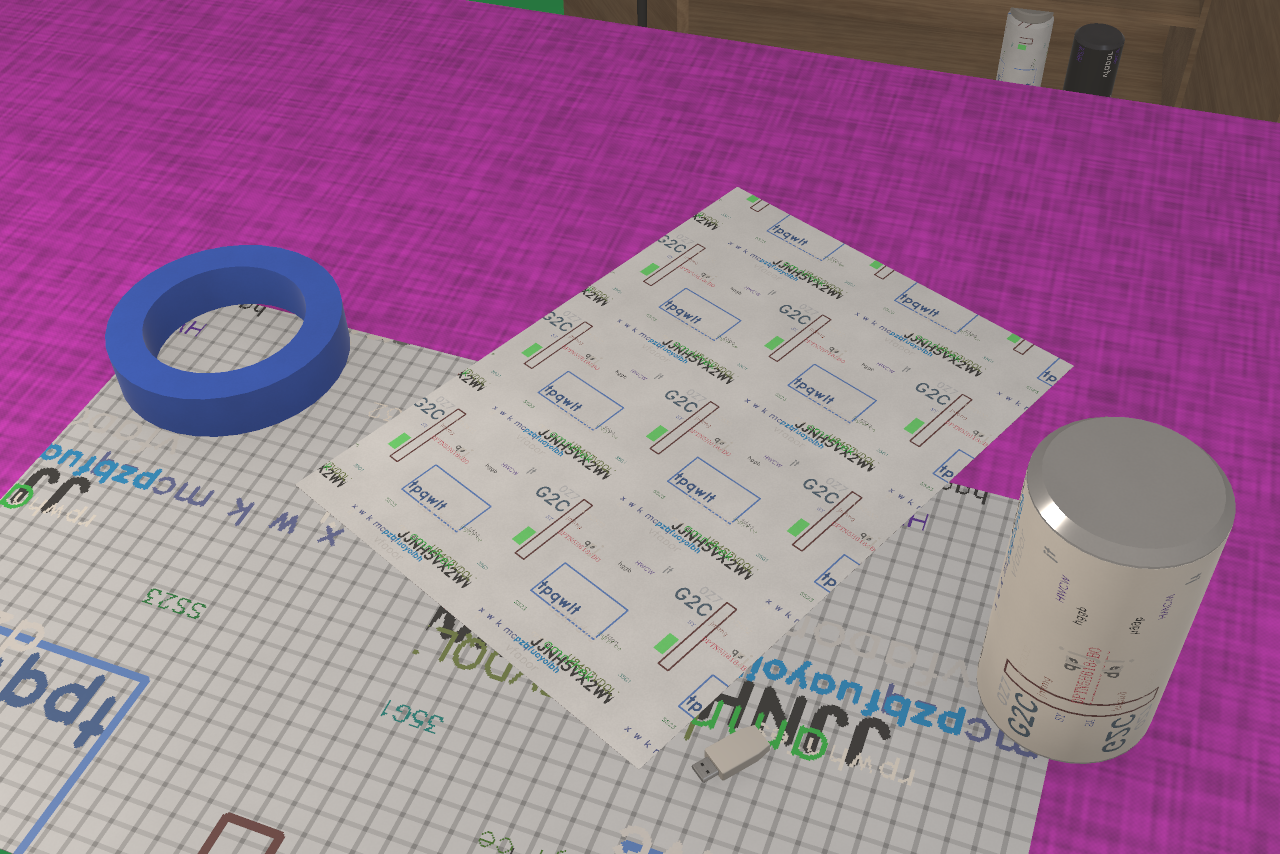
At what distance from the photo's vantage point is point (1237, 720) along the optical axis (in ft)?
1.813

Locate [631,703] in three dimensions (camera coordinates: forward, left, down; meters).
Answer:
(0.562, 0.003, 0.106)

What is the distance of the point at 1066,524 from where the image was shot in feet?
1.521

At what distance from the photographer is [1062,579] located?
47.4cm

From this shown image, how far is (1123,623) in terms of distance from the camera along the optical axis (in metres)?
0.475

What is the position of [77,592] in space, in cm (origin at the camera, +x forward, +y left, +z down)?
(60.5, 23.3, 6.8)

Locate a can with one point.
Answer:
[1100, 585]

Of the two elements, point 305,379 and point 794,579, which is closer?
point 794,579

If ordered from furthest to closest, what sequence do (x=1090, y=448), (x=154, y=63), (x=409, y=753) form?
(x=154, y=63) → (x=409, y=753) → (x=1090, y=448)

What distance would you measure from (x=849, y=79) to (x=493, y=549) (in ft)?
1.328

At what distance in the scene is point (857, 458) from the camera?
0.650 metres

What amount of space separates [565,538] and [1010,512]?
19.1 centimetres

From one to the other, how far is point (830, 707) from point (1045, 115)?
42.9 centimetres

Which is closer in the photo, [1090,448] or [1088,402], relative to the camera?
[1090,448]

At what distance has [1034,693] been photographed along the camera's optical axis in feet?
1.698

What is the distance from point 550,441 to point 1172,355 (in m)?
0.298

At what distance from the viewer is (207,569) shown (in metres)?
0.612

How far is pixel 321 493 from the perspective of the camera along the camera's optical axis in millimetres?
641
